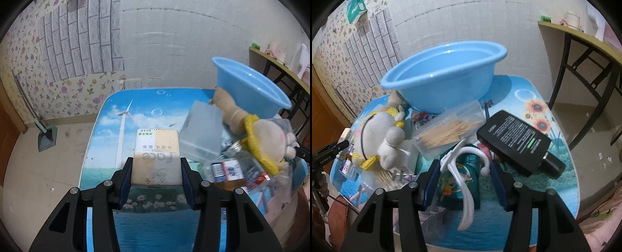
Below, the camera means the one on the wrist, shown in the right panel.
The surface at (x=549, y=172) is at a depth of 10cm.
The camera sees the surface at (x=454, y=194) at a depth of 11cm.
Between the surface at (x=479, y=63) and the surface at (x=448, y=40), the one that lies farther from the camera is the surface at (x=448, y=40).
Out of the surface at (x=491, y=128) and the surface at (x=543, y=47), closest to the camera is the surface at (x=491, y=128).
